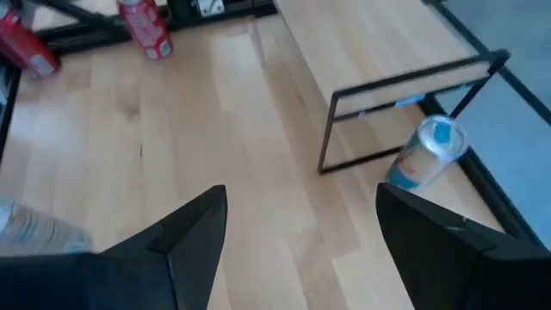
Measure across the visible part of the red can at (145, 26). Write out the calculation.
Actual size ≈ 6.0 cm
Edge pixels: (131, 33), (162, 19)
Size in pixels = sqrt((162 - 131)^2 + (33 - 19)^2) = 34 px
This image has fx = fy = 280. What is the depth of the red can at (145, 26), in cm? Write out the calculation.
Distance from the camera = focal length * actual size / size in pixels = 280 * 6.0 / 34 = 49.4 cm
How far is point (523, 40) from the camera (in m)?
1.646
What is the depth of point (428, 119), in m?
0.315
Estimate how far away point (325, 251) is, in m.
0.378
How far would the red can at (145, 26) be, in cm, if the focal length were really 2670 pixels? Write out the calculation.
Distance from the camera = focal length * actual size / size in pixels = 2670 * 6.0 / 34 = 471.2 cm
